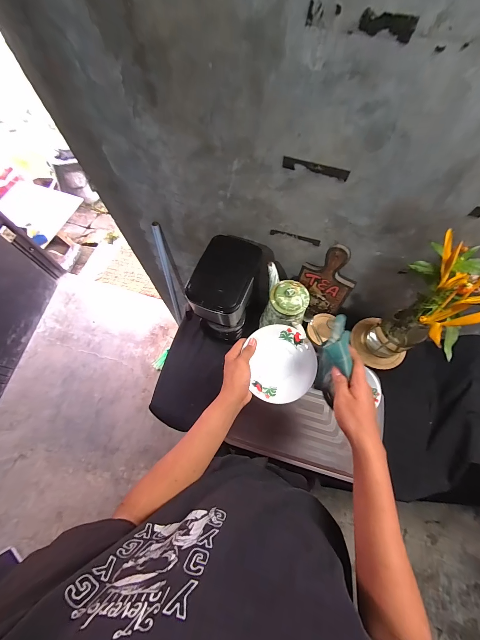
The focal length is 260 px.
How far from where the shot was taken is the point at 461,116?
339 mm

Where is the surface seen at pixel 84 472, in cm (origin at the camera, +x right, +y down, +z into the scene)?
(-71.9, 70.6, 119.9)

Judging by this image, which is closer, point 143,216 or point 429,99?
point 429,99

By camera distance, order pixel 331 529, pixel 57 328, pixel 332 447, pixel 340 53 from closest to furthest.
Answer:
pixel 340 53 → pixel 331 529 → pixel 332 447 → pixel 57 328

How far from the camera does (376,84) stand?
33.6 centimetres

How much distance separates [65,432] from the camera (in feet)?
4.106

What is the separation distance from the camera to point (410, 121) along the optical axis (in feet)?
1.180

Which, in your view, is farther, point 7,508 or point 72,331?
point 72,331

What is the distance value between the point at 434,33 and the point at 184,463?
0.621 meters

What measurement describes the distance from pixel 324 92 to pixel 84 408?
59.54 inches

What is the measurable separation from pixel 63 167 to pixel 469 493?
2.931m

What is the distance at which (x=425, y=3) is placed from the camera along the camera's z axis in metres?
0.267

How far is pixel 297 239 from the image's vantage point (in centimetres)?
63.8

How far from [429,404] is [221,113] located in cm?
86.6

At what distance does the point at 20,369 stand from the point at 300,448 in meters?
1.450

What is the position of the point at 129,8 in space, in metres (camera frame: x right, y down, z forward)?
(-0.142, -0.400, 0.333)

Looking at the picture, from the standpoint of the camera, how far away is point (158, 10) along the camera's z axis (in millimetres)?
327

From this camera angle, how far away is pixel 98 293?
5.369 feet

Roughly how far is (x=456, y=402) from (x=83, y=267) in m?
2.192

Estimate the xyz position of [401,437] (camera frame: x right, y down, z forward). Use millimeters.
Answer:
(476, 346, 765)

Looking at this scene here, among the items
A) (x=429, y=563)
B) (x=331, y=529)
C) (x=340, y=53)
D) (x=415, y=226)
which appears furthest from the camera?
(x=429, y=563)

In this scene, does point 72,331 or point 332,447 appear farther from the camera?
point 72,331

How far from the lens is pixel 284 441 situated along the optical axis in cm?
68.2
